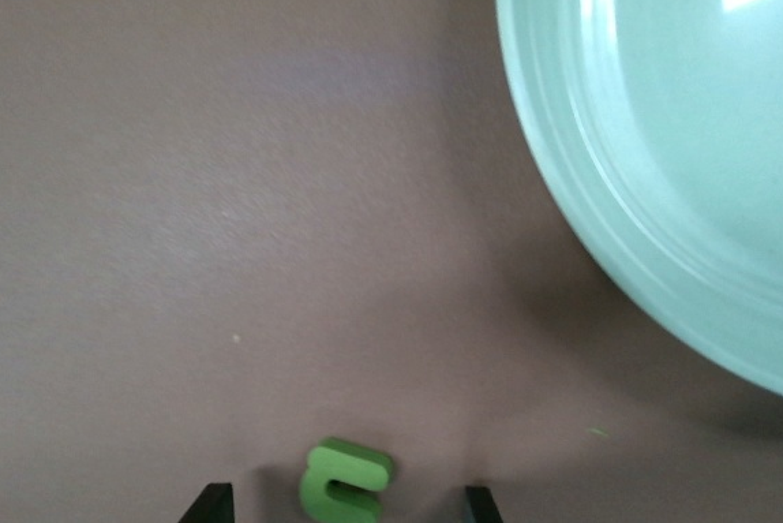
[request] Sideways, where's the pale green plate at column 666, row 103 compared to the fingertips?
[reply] 8 centimeters to the right.
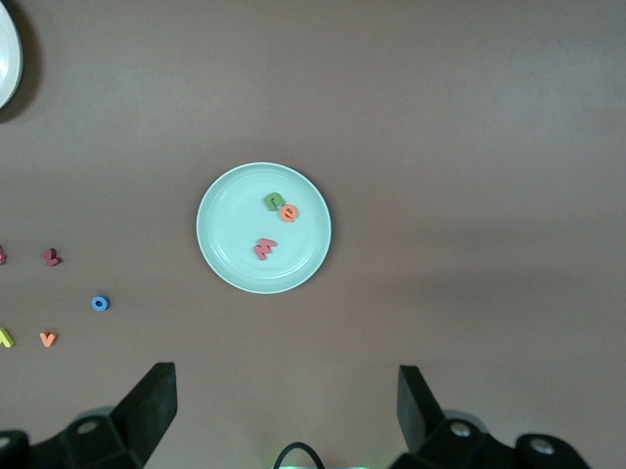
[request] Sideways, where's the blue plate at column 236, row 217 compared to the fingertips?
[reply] 11 centimeters to the left.
